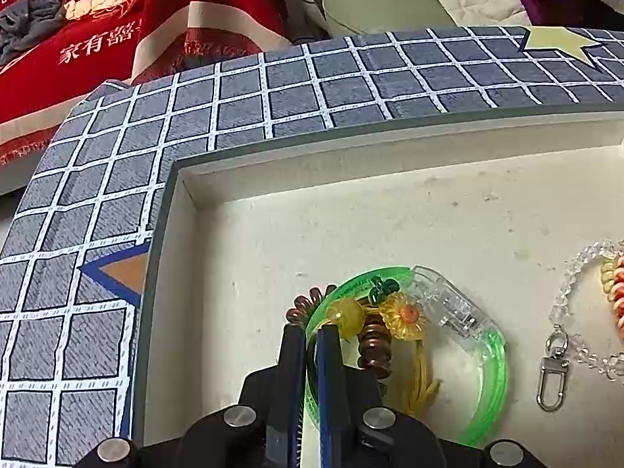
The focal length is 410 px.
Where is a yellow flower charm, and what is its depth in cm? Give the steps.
Position in the image: (402, 316)
Endpoints: (392, 294), (415, 340)
Size in the image = sqrt((415 - 392)^2 + (340 - 294)^2) = 51 px
True size ≈ 1.8 cm
Depth = focal length * true size / size in the image = 410 * 1.8 / 51 = 14.5 cm
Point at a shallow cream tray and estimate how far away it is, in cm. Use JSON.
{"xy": [494, 203], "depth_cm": 19.6}
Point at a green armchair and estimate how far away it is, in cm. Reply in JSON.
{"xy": [388, 4], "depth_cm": 55.8}
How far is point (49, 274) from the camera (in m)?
0.201
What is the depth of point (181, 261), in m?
0.181
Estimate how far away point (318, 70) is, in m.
0.308
